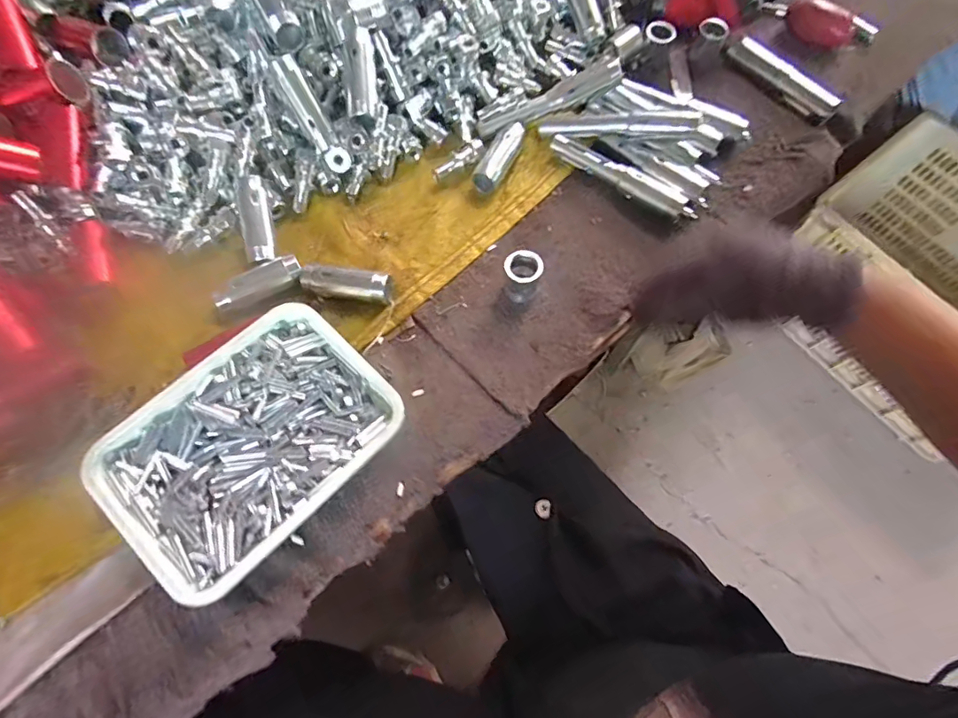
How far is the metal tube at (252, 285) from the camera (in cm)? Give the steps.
Endpoints: (215, 307), (300, 264)
Real size ≈ 7.5 cm
Apparent size = √((300 − 215)² + (307 − 264)²) = 95 px
Focal length ≈ 490 px
Depth = focal length × real size / apparent size = 490 × 7.5 / 95 = 38.7 cm
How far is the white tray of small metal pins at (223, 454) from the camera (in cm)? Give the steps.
Endpoints: (129, 546), (354, 348)
Real size ≈ 20.5 cm
Apparent size = √((354 − 129)² + (546 − 348)²) = 300 px
Depth = focal length × real size / apparent size = 490 × 20.5 / 300 = 33.5 cm
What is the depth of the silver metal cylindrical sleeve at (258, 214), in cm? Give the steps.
Endpoints: (248, 174), (261, 263)
Real size ≈ 7.4 cm
Apparent size = √((261 − 248)² + (263 − 174)²) = 90 px
Depth = focal length × real size / apparent size = 490 × 7.4 / 90 = 40.3 cm
